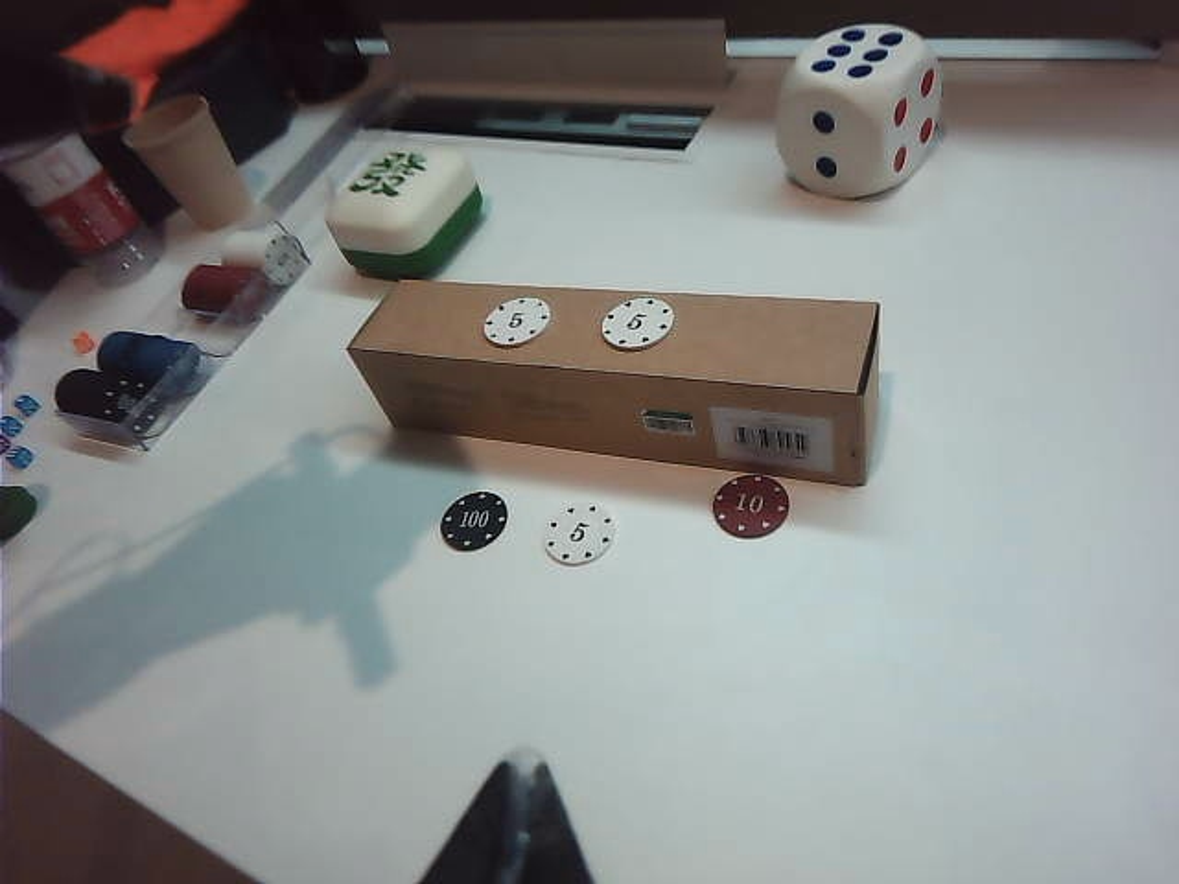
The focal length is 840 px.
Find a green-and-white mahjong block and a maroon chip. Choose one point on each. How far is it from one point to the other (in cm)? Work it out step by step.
Green-and-white mahjong block: at (406, 201), depth ≈ 59.9 cm
Maroon chip: at (750, 507), depth ≈ 42.9 cm
Gap in the image plane ≈ 29.7 cm
Depth gap = 59.9 − 42.9 = 17.0 cm
Distance = √(gap in the image plane² + depth gap²) = √(29.7² + 17.0²) = 34.2 cm
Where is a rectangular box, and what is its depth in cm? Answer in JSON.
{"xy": [618, 376], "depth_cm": 42.4}
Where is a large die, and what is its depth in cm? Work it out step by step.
Pixel: (857, 109)
Edges: (776, 112), (942, 112)
Size in the image = 942 − 776 = 166 px
True size ≈ 11.0 cm
Distance = focal length × true size / size in the image = 840 × 11.0 / 166 = 55.7 cm
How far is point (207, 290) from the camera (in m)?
0.635
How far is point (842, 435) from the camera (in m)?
0.399
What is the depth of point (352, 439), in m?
0.538
